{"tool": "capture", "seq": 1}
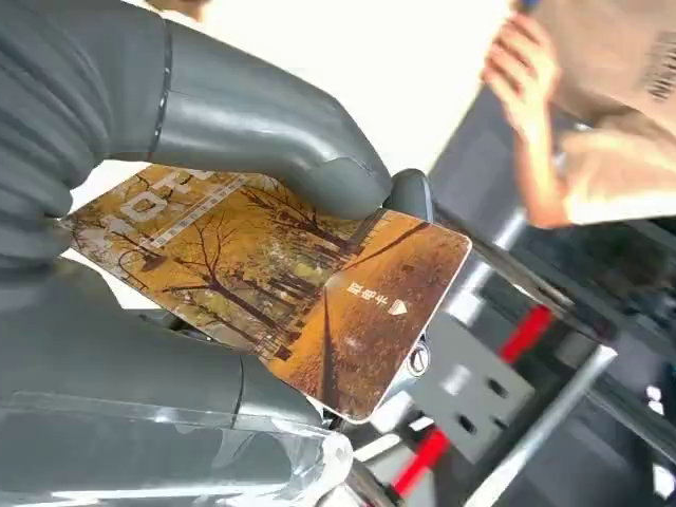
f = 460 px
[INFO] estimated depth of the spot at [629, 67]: 595mm.
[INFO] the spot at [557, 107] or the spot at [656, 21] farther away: The spot at [557, 107].
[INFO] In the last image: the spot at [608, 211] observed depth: 635mm.
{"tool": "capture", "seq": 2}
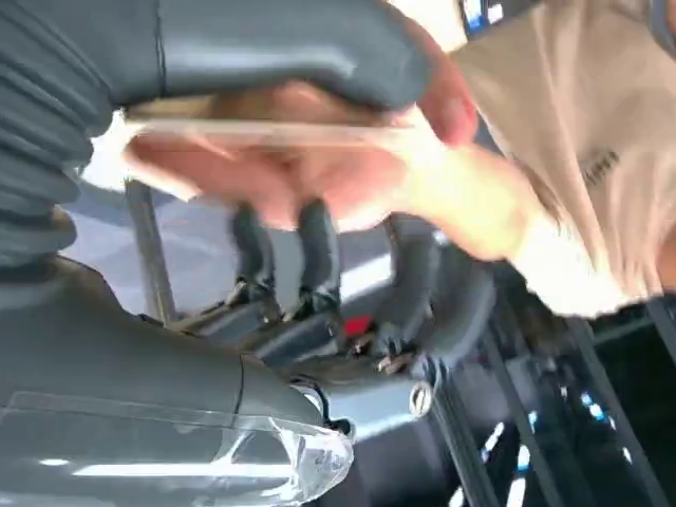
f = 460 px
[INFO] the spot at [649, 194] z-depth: 555mm.
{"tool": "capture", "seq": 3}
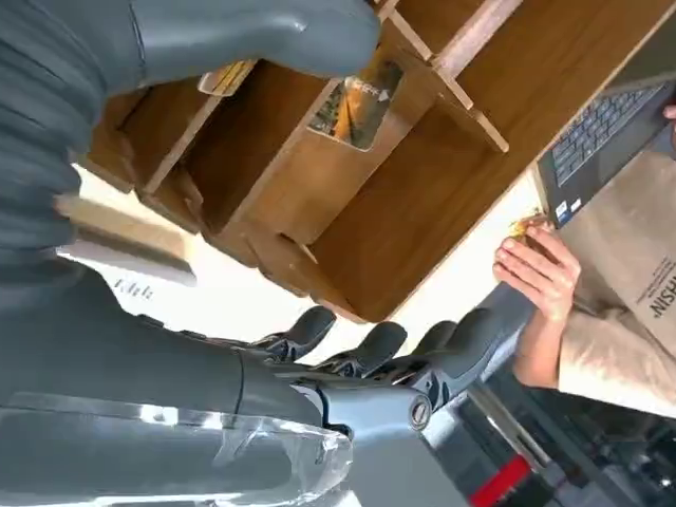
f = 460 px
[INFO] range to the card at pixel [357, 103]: 204mm.
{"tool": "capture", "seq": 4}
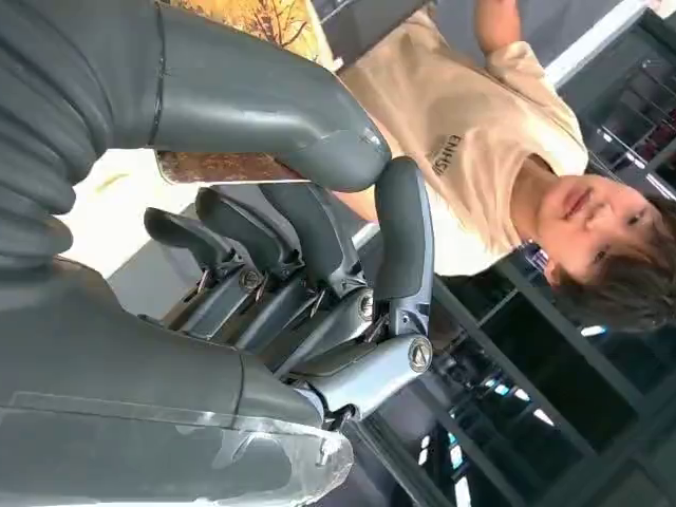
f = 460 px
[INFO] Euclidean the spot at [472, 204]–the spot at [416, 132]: 153mm.
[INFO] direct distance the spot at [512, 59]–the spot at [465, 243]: 317mm.
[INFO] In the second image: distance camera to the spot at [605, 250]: 570mm.
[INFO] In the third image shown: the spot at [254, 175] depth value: 159mm.
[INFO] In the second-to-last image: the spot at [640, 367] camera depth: 622mm.
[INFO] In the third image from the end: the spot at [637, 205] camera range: 559mm.
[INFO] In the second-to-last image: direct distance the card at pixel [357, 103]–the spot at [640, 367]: 645mm.
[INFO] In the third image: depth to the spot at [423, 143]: 212mm.
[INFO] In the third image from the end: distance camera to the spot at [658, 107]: 557mm.
